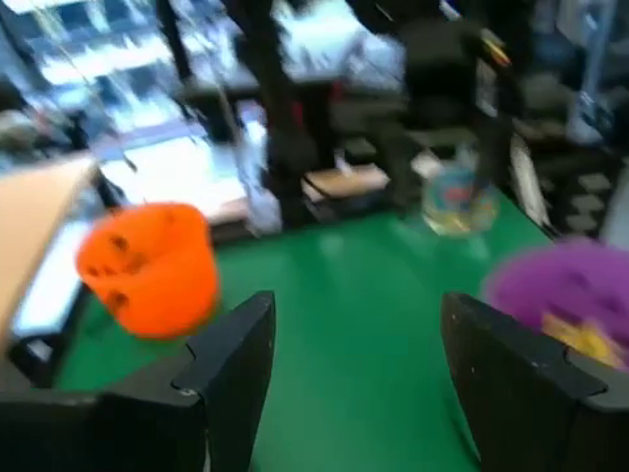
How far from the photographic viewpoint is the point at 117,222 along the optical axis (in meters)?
0.60

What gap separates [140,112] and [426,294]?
3.17 meters

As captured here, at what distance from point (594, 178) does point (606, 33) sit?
228.5 cm

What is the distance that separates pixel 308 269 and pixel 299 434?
26.2cm

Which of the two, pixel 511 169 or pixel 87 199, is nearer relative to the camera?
pixel 511 169

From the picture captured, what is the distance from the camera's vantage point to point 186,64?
108.7cm

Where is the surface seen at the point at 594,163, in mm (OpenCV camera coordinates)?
(485, -126, 739)

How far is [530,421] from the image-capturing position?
6.7 cm

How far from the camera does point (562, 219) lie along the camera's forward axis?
31.21 inches

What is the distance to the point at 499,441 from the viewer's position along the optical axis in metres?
0.08

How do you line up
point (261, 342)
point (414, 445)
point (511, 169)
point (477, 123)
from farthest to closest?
point (511, 169)
point (414, 445)
point (477, 123)
point (261, 342)

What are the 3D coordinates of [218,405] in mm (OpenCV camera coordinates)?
(-15, 26, 65)

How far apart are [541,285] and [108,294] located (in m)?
0.49

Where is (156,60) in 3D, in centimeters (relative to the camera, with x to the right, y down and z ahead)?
(-114.7, -126.8, 304.5)

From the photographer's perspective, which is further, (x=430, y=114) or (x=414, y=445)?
(x=414, y=445)

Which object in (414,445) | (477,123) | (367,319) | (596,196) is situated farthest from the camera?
(596,196)

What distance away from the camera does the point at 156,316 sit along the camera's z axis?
0.53m

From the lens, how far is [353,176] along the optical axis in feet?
2.76

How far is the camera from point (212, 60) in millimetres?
1103

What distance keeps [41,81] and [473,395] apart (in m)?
3.61

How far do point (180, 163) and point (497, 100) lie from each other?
2627 millimetres

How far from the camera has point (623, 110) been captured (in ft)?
2.36

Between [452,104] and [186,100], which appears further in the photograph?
[186,100]
